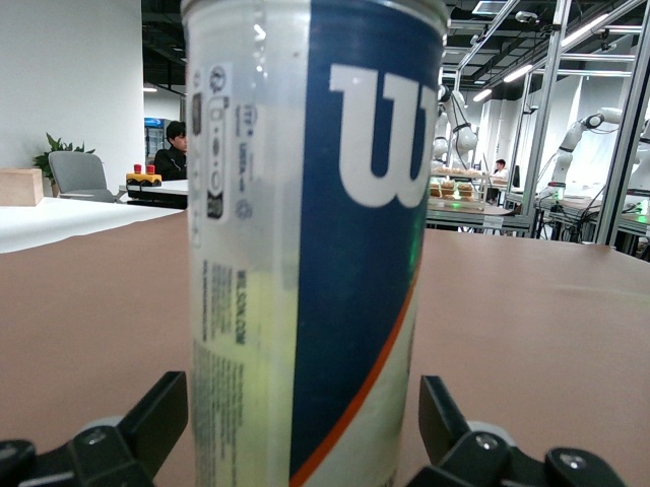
What is the distance that the fingertips are from the can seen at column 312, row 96? Tell me briefly.

4.9 inches, roughly.

